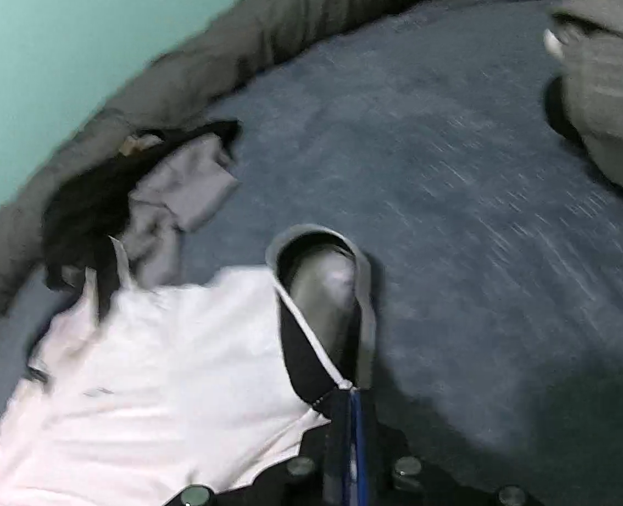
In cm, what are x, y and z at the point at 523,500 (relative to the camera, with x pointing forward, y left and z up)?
(4.8, -4.6, -5.3)

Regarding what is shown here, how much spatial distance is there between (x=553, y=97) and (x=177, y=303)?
0.961ft

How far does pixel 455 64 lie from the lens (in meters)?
0.321

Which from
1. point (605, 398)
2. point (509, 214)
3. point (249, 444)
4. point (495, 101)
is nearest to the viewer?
point (605, 398)

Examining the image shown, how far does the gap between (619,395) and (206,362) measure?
0.219 meters

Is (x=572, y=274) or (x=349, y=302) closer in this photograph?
(x=572, y=274)

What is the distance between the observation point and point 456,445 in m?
0.111

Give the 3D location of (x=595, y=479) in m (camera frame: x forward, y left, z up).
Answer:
(0.069, -0.105, -0.080)

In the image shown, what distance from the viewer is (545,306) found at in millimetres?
126

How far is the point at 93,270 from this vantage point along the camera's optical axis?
1.123 ft

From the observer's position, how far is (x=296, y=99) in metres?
0.456

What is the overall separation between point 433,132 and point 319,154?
109 millimetres

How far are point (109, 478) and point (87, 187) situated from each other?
0.368 m

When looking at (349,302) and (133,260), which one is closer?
(349,302)

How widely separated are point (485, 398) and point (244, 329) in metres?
0.137

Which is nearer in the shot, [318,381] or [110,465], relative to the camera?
[318,381]

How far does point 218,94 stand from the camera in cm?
64.4

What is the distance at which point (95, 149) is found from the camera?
2.232 ft

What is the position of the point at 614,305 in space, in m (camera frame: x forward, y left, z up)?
(0.105, -0.135, -0.017)

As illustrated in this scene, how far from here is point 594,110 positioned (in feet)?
0.336

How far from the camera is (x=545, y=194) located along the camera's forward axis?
163mm

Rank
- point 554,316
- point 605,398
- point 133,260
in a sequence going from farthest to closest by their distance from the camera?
point 133,260
point 554,316
point 605,398

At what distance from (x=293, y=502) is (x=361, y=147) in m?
0.275
